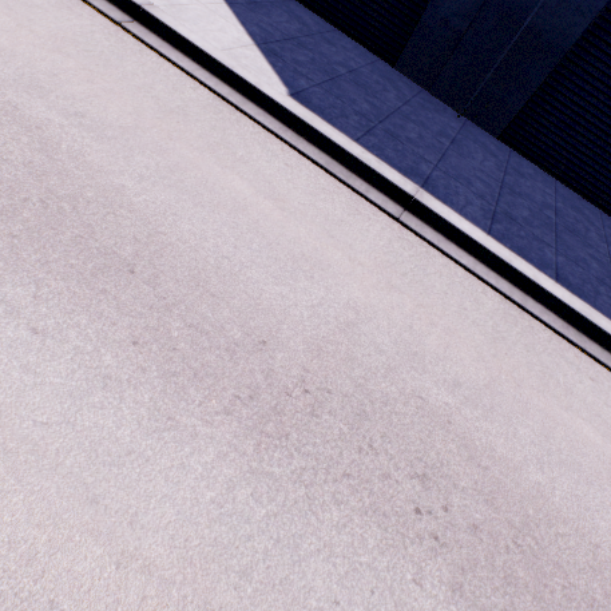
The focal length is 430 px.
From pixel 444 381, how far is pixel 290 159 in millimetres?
3656

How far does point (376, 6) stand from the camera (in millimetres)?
10266

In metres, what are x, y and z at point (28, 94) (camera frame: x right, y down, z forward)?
(-2.95, -2.25, 4.58)

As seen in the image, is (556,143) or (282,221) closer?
(282,221)

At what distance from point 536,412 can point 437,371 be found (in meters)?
1.32

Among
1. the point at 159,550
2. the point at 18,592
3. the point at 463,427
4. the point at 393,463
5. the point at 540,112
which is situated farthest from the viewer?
the point at 540,112

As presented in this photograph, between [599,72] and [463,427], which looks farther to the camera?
[599,72]

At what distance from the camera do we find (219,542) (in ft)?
8.65

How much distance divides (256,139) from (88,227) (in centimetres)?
301

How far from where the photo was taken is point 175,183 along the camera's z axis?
15.3ft

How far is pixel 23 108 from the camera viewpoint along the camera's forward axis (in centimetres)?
440

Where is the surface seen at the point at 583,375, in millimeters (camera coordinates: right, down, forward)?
(3700, 932, 5716)

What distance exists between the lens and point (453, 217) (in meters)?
6.42

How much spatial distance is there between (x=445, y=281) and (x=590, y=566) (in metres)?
3.36

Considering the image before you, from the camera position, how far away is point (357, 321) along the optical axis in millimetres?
4492

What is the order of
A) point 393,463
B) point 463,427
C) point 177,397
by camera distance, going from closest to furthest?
point 177,397, point 393,463, point 463,427

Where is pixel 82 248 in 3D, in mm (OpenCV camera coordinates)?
(-1891, -483, 3613)

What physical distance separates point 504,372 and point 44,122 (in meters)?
5.70

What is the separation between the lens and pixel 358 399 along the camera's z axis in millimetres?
3838

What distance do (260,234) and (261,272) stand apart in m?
0.58

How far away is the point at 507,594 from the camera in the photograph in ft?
10.6

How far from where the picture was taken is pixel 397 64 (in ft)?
34.2

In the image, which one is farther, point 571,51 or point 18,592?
point 571,51
